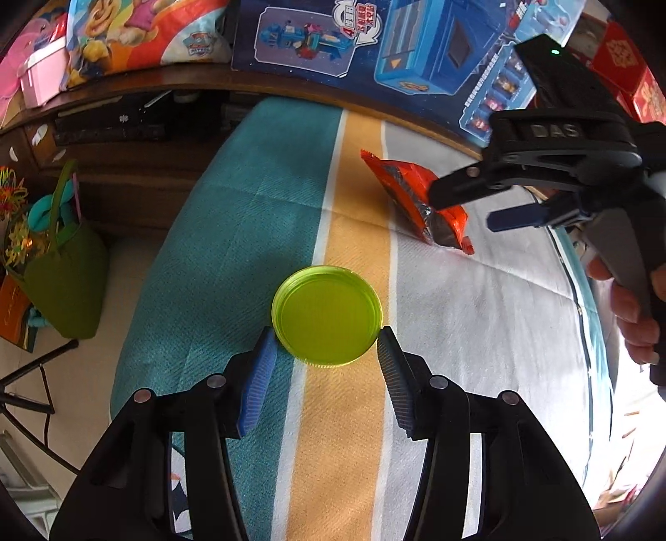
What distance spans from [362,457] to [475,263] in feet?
0.594

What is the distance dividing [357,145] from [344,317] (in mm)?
196

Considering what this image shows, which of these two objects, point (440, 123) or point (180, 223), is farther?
point (440, 123)

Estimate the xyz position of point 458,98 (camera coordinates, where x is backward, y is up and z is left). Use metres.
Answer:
(-0.259, 0.238, -0.184)

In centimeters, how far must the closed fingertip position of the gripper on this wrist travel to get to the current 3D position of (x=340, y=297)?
2.3

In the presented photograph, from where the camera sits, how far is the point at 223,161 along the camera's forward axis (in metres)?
0.187

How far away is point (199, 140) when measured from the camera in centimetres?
41.4

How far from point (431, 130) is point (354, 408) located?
339 millimetres

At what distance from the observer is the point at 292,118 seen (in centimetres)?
24.5

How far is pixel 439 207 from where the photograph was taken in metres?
0.134

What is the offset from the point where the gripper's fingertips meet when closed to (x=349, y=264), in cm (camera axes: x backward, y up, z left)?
(-3.3, 3.8, -1.5)

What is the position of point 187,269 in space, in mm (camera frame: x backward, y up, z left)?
(-135, 0, 81)

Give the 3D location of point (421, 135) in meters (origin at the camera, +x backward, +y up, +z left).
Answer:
(-0.299, 0.186, -0.132)

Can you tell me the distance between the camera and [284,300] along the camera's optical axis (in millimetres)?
132

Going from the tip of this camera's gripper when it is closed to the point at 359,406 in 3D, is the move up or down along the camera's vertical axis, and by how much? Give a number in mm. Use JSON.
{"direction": "down", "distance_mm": 37}

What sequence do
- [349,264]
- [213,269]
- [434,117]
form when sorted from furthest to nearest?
[434,117] → [349,264] → [213,269]

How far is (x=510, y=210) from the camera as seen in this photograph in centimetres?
17.3

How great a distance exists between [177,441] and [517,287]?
0.296m

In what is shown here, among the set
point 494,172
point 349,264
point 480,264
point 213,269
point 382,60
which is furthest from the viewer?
point 382,60

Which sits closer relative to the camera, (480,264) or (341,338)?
(341,338)

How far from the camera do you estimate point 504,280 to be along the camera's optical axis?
0.663 ft

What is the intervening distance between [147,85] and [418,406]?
1.431ft

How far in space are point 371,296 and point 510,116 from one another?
112mm

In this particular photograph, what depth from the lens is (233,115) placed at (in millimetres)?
444

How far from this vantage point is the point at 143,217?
17.17 inches

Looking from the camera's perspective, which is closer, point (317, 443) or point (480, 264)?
point (317, 443)

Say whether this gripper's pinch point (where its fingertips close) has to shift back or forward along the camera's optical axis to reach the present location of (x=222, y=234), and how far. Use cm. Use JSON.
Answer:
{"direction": "forward", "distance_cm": 2.2}
